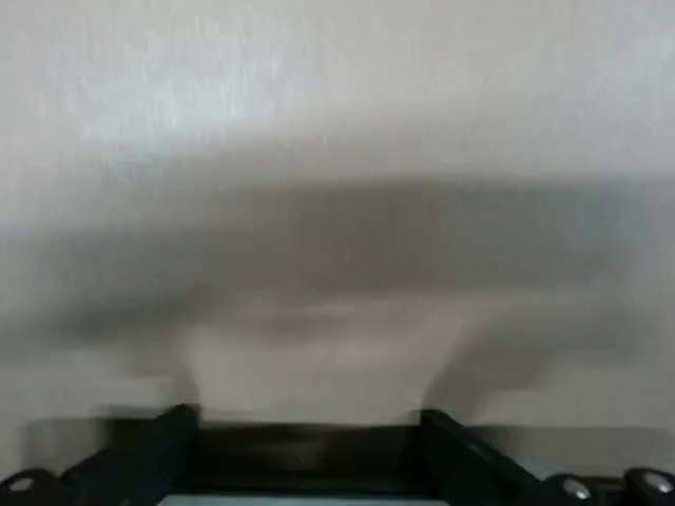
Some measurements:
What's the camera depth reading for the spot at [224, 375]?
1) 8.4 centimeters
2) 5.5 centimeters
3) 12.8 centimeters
3

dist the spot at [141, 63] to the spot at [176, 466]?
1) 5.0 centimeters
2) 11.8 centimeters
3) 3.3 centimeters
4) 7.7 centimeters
2

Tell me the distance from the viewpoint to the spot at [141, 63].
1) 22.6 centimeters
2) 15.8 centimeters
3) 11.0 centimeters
3

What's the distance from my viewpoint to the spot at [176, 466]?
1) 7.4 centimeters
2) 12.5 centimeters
2

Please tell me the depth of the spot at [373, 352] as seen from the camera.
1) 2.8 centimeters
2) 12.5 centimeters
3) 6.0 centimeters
2

